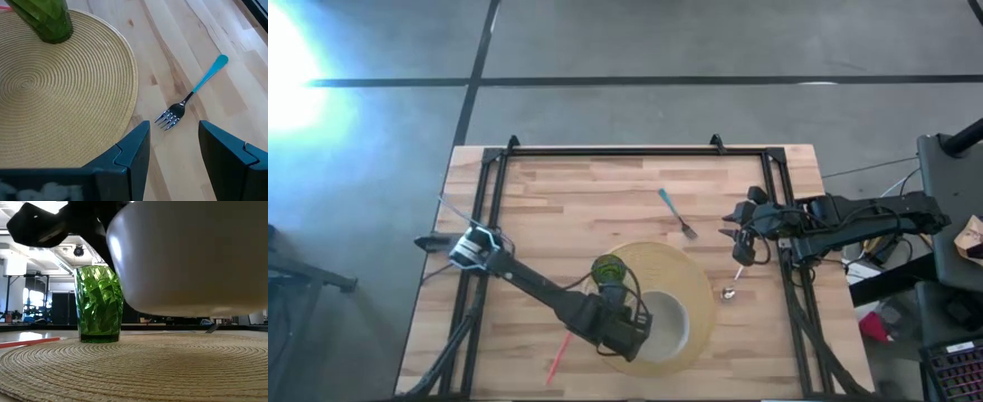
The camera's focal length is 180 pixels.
the blue-handled fork near 205,78 lateral offset ... right by 6.9 centimeters
the blue-handled fork near 205,78 distance from lens ... 33.1 centimeters
